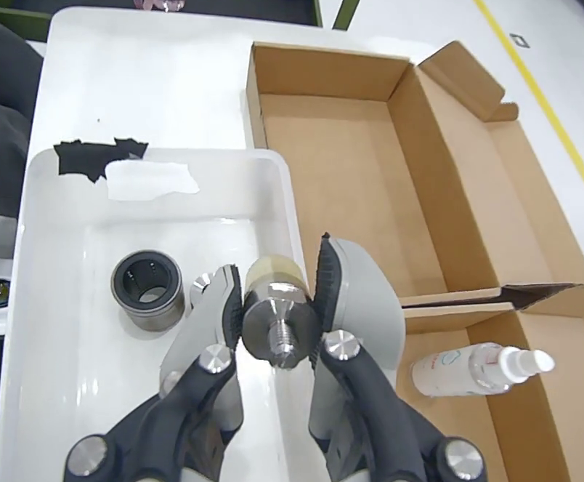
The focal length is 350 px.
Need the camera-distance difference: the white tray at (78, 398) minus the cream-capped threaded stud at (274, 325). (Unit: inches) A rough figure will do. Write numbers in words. Seven inches.
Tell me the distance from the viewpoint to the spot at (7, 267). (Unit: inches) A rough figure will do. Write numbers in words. Twenty-one inches.
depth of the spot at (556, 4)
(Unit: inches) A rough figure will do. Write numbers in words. One hundred one inches.
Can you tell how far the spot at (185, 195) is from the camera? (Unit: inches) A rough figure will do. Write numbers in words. Thirteen inches.
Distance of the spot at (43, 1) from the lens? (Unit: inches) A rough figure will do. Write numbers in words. Twenty-eight inches.
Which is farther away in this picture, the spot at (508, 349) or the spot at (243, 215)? The spot at (243, 215).
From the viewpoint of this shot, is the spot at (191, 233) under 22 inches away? Yep.
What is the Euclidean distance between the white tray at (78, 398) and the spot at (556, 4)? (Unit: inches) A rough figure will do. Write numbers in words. One hundred forty-six inches.
